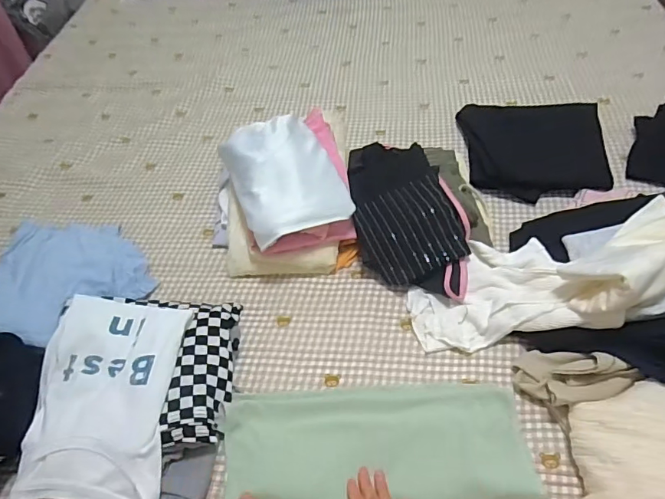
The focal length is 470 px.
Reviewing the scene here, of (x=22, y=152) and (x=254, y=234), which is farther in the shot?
(x=22, y=152)

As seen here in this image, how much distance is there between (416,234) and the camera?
78.5 cm

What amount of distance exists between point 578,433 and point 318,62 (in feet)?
3.531

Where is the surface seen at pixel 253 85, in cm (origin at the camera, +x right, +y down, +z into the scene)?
(-21.2, -43.5, 125.2)

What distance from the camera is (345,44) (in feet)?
4.394

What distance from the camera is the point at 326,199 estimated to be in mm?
791

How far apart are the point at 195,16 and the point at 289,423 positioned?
4.577ft

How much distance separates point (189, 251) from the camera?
34.98 inches

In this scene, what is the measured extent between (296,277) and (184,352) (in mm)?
243

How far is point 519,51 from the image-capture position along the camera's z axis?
1.275 m

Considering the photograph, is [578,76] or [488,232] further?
[578,76]

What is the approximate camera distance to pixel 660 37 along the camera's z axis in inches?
49.39

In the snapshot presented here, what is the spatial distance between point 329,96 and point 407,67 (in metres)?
0.234

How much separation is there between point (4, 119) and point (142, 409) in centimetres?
99.8

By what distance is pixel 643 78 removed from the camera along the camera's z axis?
1.167m

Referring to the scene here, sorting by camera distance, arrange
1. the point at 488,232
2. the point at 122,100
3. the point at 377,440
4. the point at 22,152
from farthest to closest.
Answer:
the point at 122,100 > the point at 22,152 > the point at 488,232 > the point at 377,440

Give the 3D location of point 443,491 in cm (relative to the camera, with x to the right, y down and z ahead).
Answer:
(13.7, 30.1, 58.2)

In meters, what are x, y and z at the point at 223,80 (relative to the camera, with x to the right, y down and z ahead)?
(-0.300, -0.458, 1.273)

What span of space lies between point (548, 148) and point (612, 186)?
14.4cm

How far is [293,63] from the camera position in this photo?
51.18 inches

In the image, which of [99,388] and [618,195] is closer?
[99,388]

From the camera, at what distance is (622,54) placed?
1.233 metres

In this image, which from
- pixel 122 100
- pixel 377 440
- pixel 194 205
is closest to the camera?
pixel 377 440
